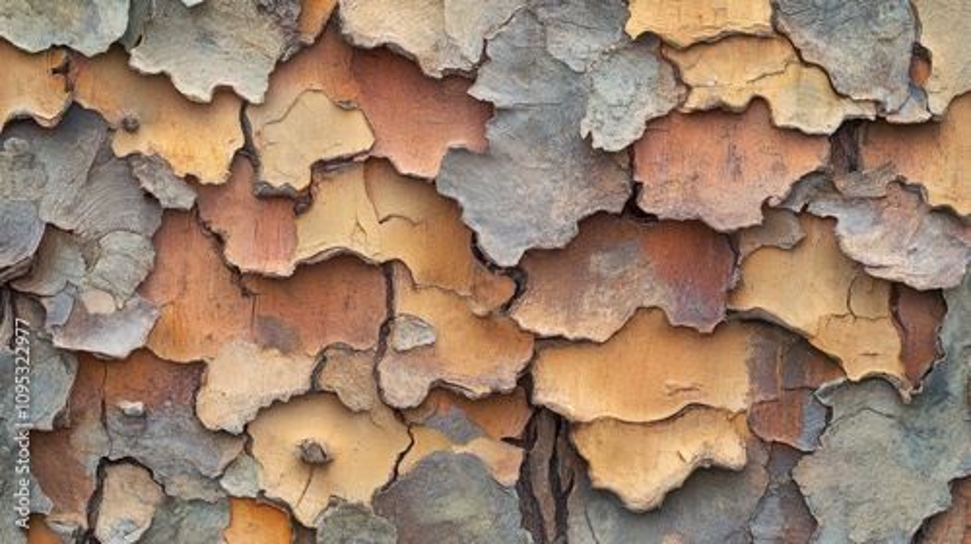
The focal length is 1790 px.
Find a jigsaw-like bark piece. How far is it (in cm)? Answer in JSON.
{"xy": [531, 152], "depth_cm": 53.4}
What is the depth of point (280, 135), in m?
0.545
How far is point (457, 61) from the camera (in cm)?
53.5
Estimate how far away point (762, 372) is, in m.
0.544
